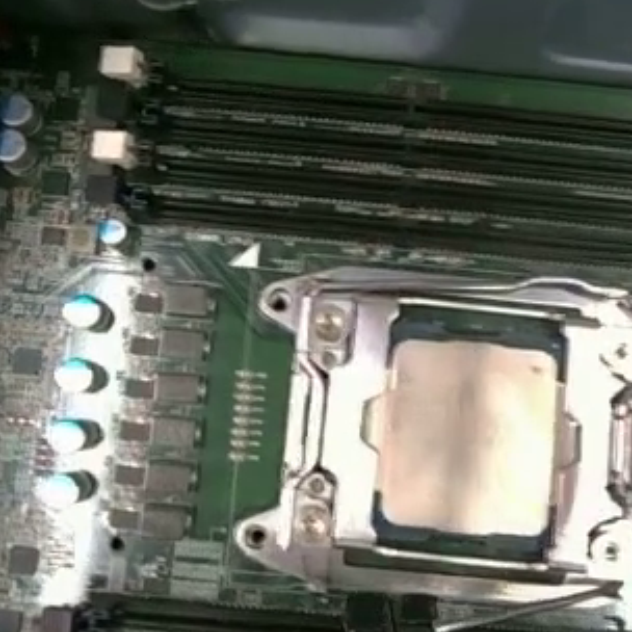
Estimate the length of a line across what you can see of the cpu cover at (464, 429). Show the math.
Physical size ≈ 7.5 cm
Opposite edges: (448, 597), (480, 281)
Apparent size = √((480 - 448)² + (597 - 281)²) = 318 px
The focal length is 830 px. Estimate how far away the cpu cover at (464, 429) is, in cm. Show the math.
Depth = focal length × physical size / apparent size = 830 × 7.5 / 318 = 19.6 cm
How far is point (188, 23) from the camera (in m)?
0.201
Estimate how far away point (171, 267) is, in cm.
20.0
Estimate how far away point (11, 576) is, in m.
0.190
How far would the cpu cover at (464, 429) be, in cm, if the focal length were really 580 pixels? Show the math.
Depth = focal length × physical size / apparent size = 580 × 7.5 / 318 = 13.7 cm
